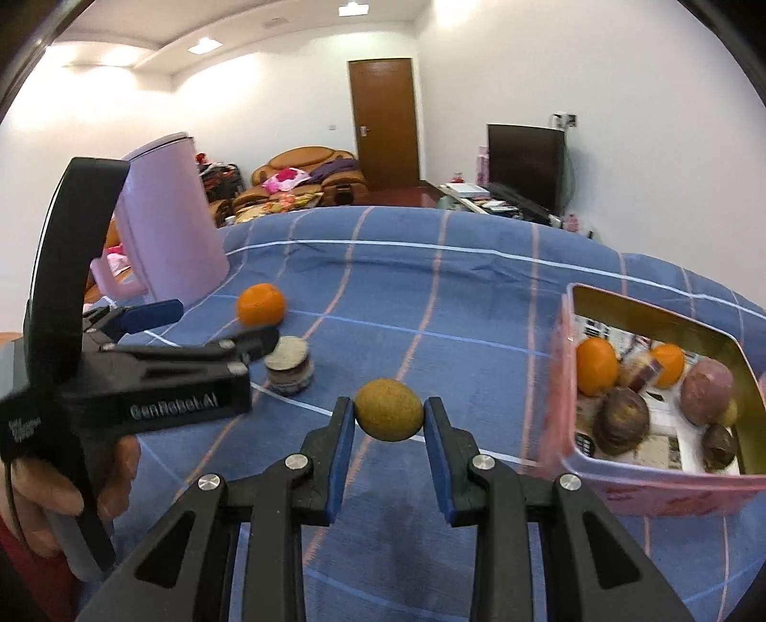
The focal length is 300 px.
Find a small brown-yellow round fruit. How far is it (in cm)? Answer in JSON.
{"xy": [387, 406], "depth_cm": 10.9}
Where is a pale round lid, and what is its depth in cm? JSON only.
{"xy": [291, 350], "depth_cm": 18.7}
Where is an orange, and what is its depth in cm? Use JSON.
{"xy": [597, 359], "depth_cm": 15.1}
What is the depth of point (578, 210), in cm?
116.5
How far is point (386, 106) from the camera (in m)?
3.191
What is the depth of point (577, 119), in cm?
93.4
